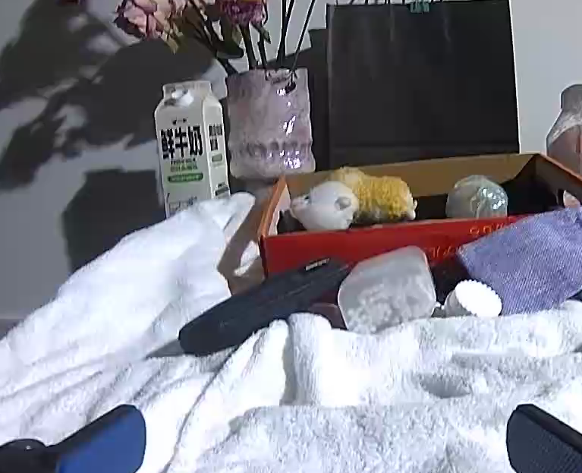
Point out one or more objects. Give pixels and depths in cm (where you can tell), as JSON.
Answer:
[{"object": "white lid", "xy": [475, 301], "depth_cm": 38.8}, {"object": "clear plastic container", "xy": [387, 285]}, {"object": "dark case", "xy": [265, 305], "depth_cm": 38.7}, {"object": "milk carton", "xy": [190, 149], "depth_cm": 73.4}, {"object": "purple pouch", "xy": [539, 256], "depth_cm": 41.8}, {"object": "orange box", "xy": [372, 241], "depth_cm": 48.2}]

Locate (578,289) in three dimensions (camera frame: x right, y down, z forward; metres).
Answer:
(0.215, 0.038, 0.385)

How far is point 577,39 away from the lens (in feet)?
2.50

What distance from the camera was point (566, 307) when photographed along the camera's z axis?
1.230ft

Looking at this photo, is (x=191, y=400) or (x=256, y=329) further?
(x=256, y=329)

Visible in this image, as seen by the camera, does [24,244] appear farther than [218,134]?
Yes

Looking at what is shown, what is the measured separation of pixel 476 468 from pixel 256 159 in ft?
1.94

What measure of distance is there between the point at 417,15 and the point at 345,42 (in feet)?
0.35

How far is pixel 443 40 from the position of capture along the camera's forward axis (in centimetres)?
71.4

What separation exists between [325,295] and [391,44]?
1.483ft

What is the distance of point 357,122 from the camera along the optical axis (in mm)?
750

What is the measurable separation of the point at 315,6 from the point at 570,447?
2.726 feet

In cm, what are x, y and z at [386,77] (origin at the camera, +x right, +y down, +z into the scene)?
(12.7, -21.5, 73.9)

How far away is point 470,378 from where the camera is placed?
0.32m

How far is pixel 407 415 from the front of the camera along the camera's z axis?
283 mm

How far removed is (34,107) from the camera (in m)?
0.96

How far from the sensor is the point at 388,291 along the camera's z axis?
39.0 centimetres
